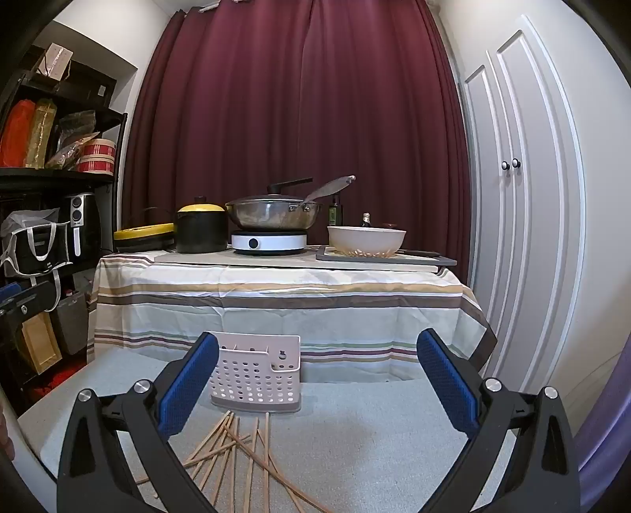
- Measured from the camera, is the white bowl located at (353, 241) farther or closer than the pink perforated utensil holder located at (257, 373)?
- Farther.
- Which horizontal direction must the yellow lid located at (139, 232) itself travel to be centred in the picture?
- Right.
- The yellow lid stays put; if you carried the pink perforated utensil holder located at (257, 373) there, would you move it right or left across the image?
- Left.
- From what you can see on screen, is the yellow lid up or down from the striped cloth located at (358, 323)?
- Up.
- From the pink perforated utensil holder located at (257, 373), which vertical direction in the image leads to the white bowl located at (353, 241)? Say up or down.
- Up.
- Left or right: which way does the pink perforated utensil holder located at (257, 373) travel to reach the white bowl located at (353, 241) in this shot?
- Right.
